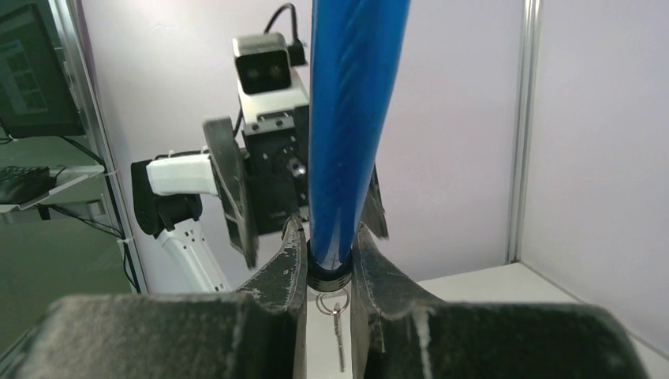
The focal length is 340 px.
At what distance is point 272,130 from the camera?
27.7 centimetres

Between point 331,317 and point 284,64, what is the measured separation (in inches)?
25.87

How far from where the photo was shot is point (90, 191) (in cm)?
73.0

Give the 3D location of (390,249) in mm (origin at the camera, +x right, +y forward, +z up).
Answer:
(147, 951, -168)

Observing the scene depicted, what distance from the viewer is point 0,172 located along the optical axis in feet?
2.207

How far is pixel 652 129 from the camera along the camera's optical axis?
0.612 m

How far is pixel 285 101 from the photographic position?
28.7 cm

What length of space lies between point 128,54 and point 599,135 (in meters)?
0.995

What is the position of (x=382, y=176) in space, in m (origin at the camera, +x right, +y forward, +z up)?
(0.116, 0.886, 0.034)

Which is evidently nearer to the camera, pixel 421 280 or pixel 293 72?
pixel 293 72

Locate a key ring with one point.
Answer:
(331, 303)

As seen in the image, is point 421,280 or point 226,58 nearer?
point 226,58

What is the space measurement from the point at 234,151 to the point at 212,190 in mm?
207

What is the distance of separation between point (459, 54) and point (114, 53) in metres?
0.769

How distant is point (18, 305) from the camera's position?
0.868 m

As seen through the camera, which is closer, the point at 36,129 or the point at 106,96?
the point at 36,129

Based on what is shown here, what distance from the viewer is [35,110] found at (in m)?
0.616

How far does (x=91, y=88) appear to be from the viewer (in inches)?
26.80

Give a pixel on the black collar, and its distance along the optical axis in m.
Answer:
(327, 270), 0.110 m
